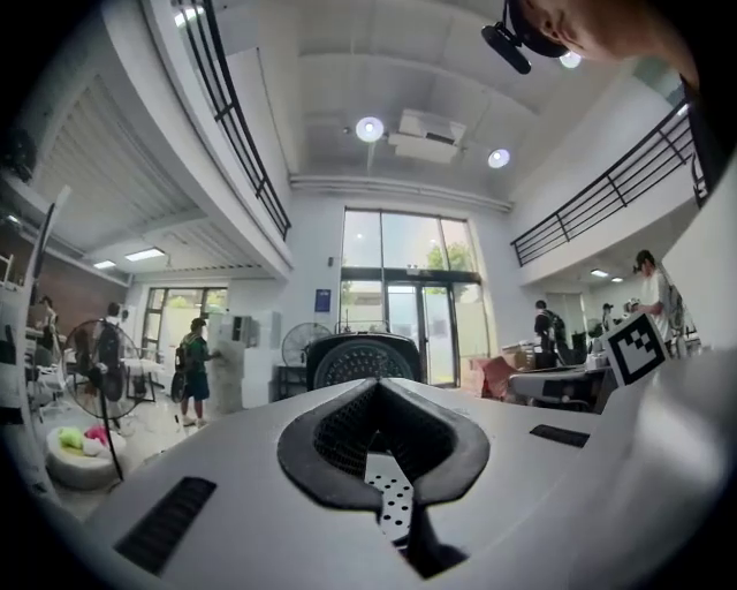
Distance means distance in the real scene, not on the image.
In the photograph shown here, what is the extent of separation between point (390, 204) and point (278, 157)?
2887 mm

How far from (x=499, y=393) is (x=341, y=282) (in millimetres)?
3464

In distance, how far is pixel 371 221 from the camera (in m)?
4.284

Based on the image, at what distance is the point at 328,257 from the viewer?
3.592 meters

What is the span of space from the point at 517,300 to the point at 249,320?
6.111 m

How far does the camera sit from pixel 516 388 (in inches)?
6.55

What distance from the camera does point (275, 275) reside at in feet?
10.050

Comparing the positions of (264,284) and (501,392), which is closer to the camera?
(501,392)

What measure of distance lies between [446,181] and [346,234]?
3365 millimetres

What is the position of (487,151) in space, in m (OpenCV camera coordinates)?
(3.052, -3.897, 3.501)

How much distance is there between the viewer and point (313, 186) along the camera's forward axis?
3.721m

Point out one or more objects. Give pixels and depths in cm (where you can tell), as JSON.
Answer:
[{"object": "steamer tray", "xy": [394, 499]}, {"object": "lid", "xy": [362, 361], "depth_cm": 37.8}]

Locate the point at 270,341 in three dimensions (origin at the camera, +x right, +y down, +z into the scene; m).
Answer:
(-1.817, 0.827, 2.668)

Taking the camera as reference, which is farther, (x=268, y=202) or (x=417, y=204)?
(x=417, y=204)

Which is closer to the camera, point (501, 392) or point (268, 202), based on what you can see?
point (501, 392)

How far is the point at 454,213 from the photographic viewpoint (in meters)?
4.580

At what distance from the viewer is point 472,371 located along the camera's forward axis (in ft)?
9.373

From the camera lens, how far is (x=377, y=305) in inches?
146.77
